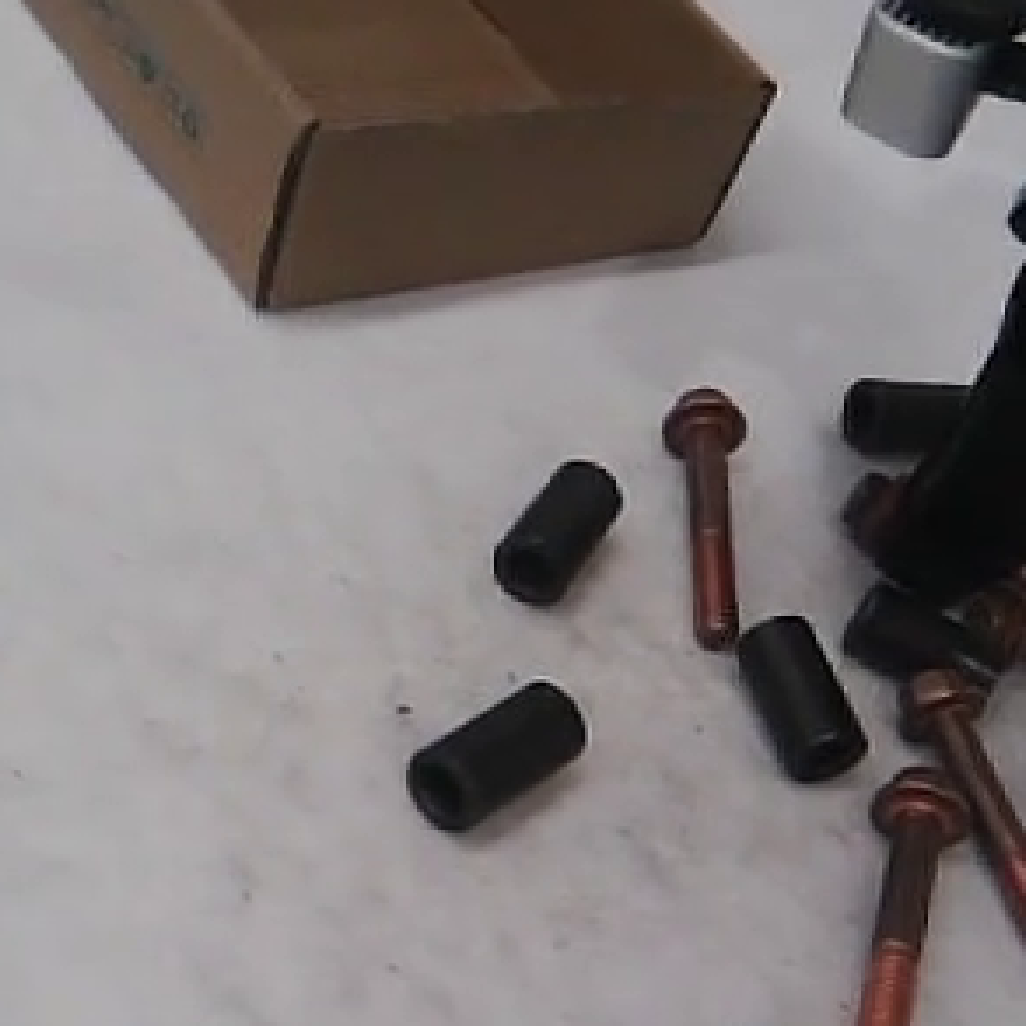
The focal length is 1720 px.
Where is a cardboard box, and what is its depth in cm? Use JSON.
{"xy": [428, 148], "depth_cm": 39.9}
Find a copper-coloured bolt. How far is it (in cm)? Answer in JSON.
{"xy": [940, 709], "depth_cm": 38.1}
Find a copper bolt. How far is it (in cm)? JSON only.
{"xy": [919, 807], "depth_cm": 35.7}
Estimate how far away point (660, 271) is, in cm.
48.0
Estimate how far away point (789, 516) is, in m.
0.425
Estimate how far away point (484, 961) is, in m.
0.311
